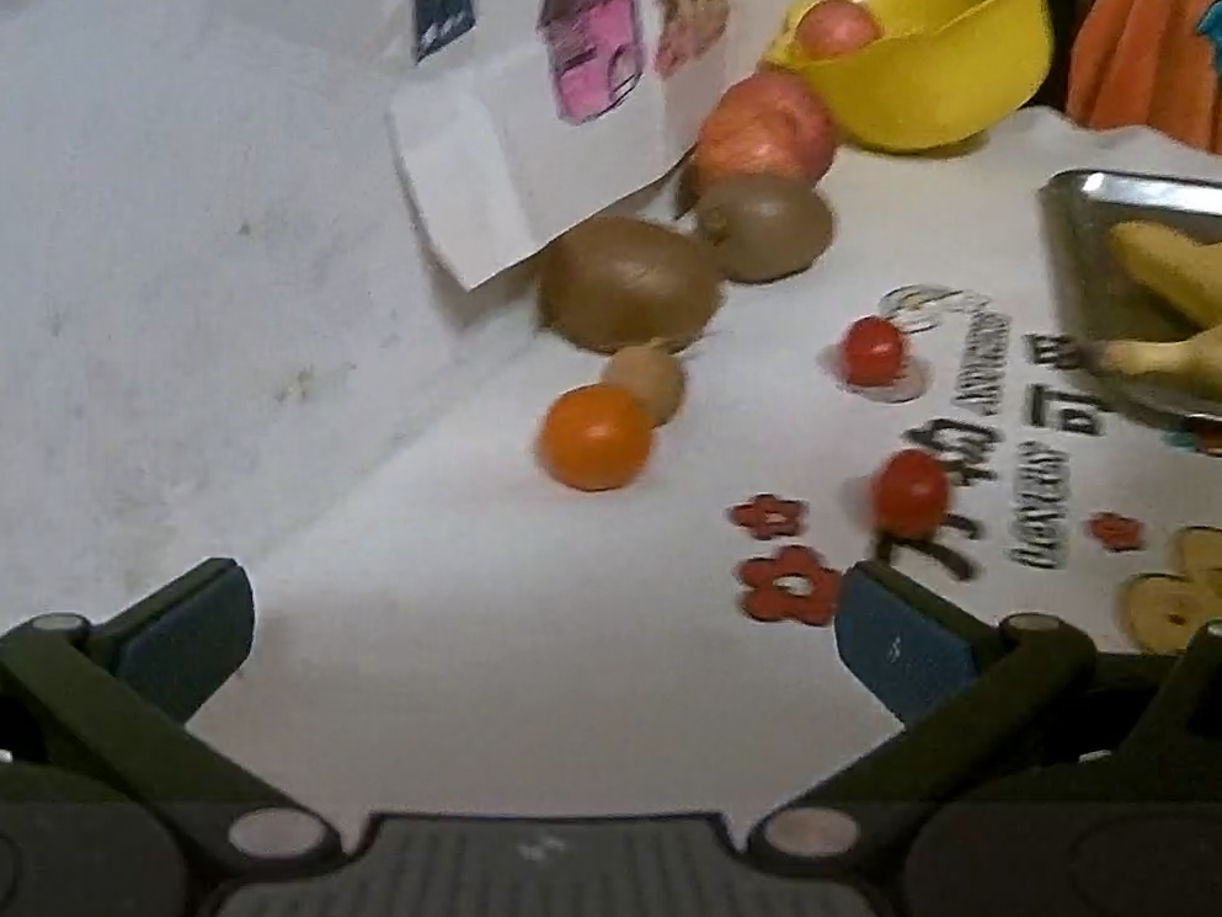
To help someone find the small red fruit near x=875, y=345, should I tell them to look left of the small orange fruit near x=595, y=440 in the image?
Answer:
no
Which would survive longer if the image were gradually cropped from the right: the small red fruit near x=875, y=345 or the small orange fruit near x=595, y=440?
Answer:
the small orange fruit
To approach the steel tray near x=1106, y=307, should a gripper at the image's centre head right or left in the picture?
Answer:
right
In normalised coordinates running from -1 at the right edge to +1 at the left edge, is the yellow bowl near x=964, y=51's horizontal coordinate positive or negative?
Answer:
negative
